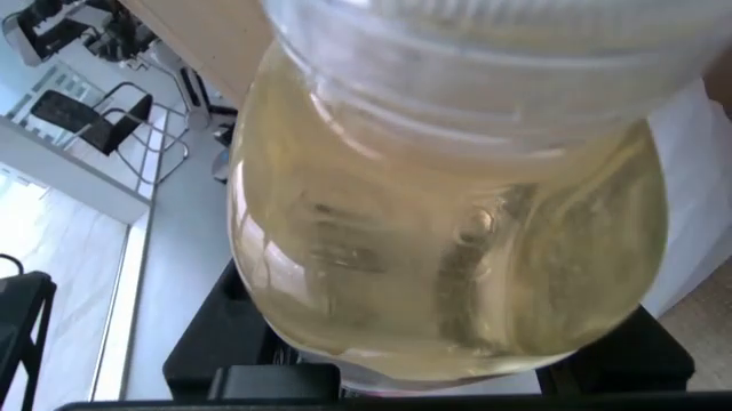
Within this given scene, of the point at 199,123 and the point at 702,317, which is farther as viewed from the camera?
the point at 199,123

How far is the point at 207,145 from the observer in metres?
2.472

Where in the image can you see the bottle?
(445, 228)

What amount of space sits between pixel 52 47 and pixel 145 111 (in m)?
1.387

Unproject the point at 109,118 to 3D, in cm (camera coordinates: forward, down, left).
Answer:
(244.2, -56.9, 168.4)

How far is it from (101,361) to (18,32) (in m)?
1.398

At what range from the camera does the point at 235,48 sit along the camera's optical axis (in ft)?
1.868

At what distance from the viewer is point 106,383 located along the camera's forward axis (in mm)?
1610

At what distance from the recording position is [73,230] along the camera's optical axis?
274.5 cm

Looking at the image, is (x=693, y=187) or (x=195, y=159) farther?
(x=195, y=159)

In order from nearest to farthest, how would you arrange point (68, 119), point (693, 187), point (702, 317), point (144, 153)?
1. point (693, 187)
2. point (702, 317)
3. point (68, 119)
4. point (144, 153)

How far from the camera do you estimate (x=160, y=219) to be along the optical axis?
2271 millimetres

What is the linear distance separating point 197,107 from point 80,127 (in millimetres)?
1390

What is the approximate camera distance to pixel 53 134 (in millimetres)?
2485

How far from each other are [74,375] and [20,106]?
197.0cm

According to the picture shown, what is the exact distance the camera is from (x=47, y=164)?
2243mm

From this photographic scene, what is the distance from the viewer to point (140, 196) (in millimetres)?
2459

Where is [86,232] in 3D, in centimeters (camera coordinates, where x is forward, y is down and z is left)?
(264.1, 20.1, 198.6)
